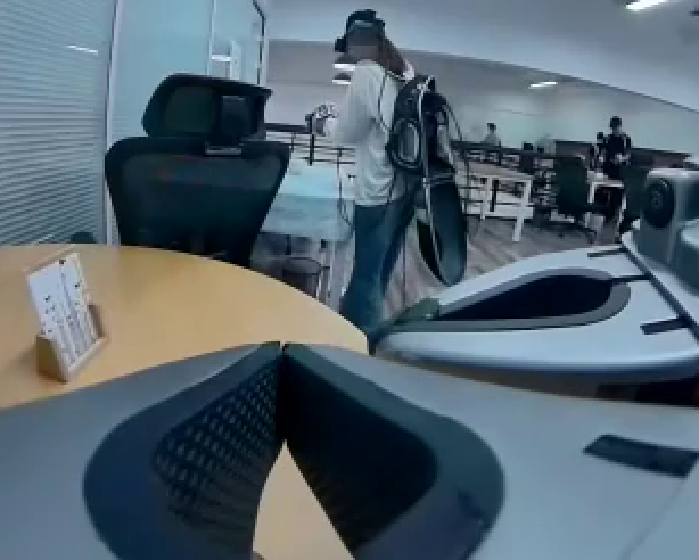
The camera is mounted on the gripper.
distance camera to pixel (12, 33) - 468mm
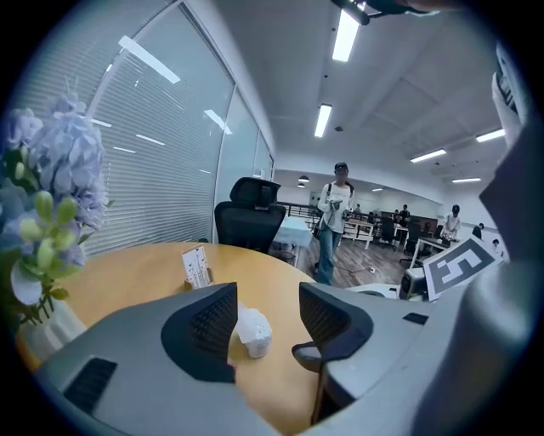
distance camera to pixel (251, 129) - 1901mm
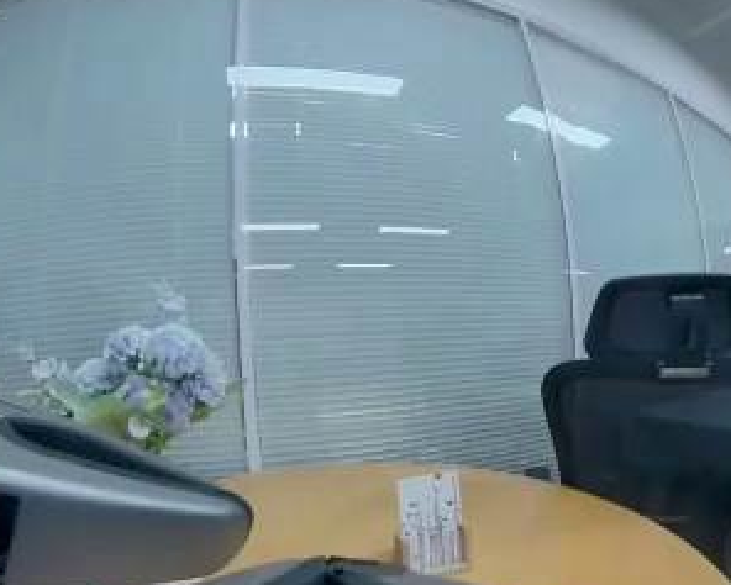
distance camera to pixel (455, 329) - 1117mm
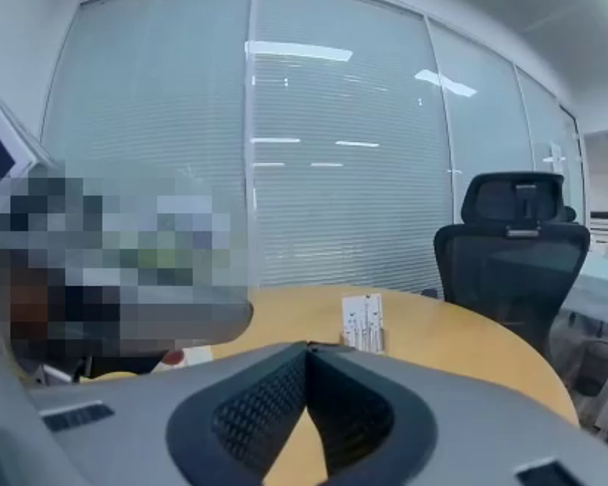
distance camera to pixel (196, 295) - 101mm
